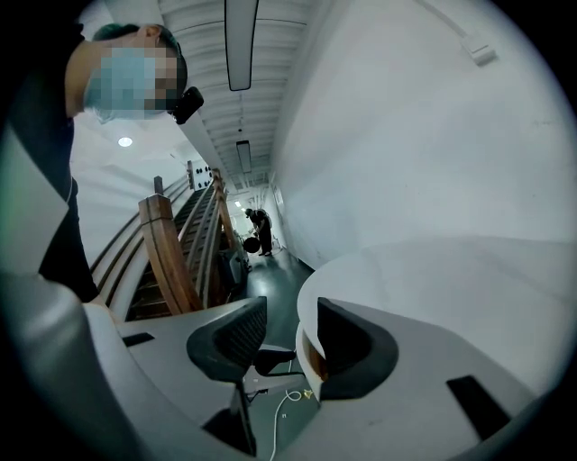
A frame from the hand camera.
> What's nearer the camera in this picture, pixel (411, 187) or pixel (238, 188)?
Pixel (411, 187)
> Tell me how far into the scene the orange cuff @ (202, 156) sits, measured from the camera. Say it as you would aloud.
Not in this picture
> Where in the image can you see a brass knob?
Not in frame
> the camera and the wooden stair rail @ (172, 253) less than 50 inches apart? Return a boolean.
True
